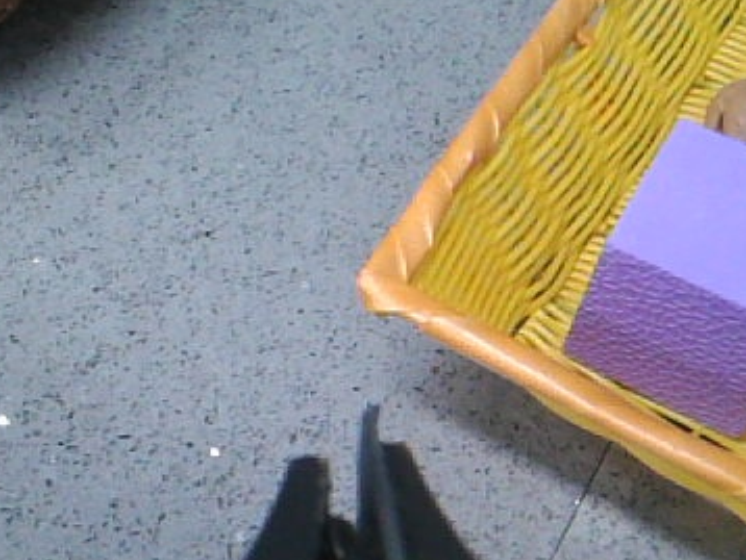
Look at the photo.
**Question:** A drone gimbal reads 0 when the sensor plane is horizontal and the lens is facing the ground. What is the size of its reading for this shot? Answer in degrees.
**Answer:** 35 deg

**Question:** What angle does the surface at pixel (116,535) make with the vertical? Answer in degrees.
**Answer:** 90 deg

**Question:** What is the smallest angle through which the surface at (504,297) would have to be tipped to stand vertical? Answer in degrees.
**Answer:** 32 deg

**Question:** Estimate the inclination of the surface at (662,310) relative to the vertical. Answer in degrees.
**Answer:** 3 deg

